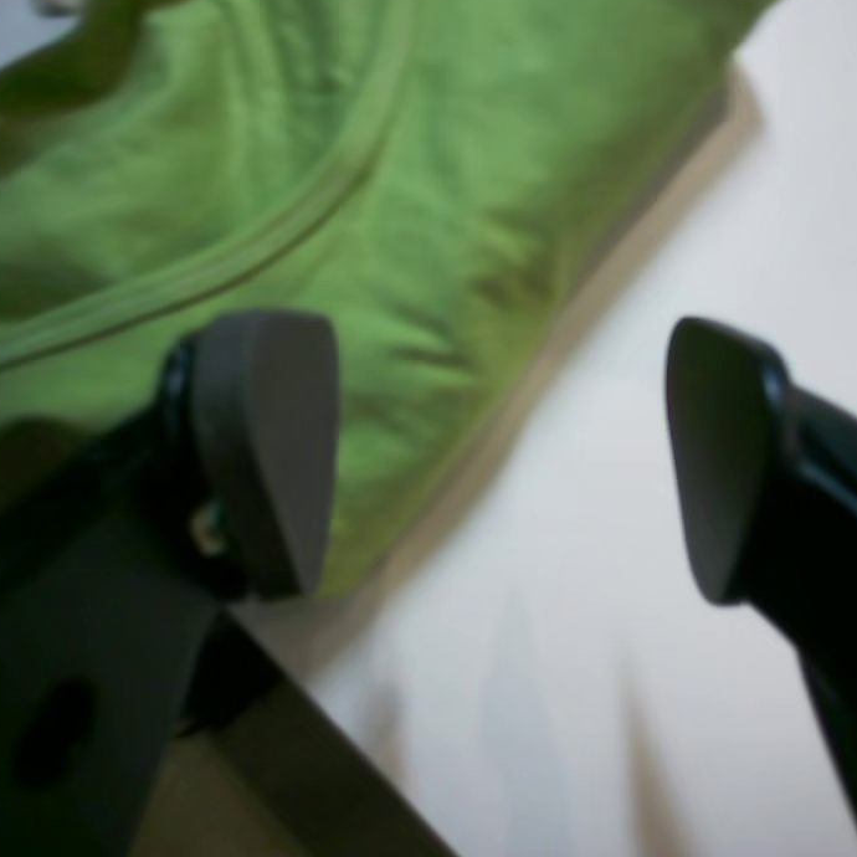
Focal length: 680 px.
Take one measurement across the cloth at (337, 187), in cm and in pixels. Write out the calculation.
Physical span ≈ 15.3 cm
Edges: (83, 12), (545, 331)
Apparent span = √((545 − 83)² + (331 − 12)²) = 561 px
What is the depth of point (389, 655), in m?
0.195
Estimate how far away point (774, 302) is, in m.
0.200
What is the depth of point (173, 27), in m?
0.177
